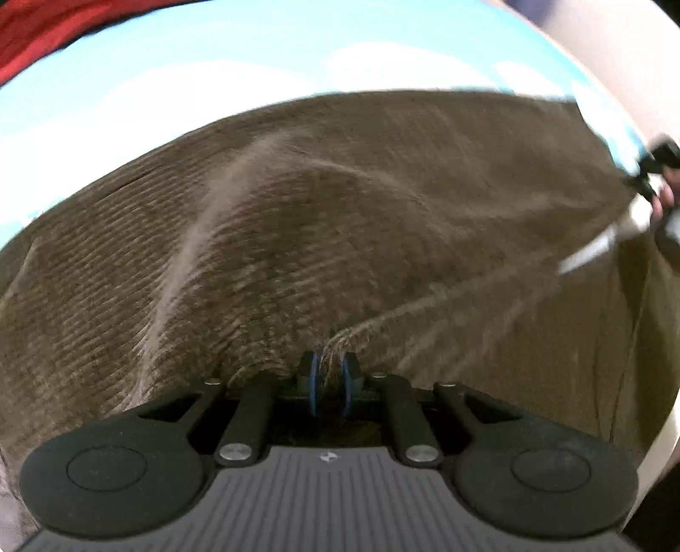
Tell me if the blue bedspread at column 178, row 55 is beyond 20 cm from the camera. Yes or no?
yes
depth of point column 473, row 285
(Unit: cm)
approx. 18.8 cm
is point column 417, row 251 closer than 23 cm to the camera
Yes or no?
yes
